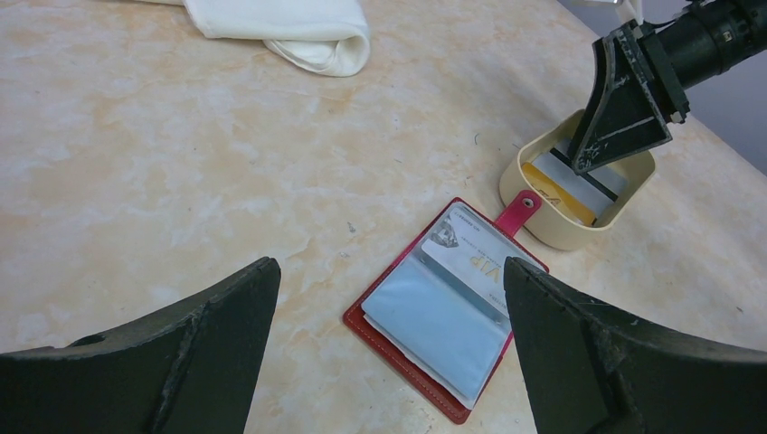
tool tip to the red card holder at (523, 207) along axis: 6 inches
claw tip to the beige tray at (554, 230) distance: 9 inches
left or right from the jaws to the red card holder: right
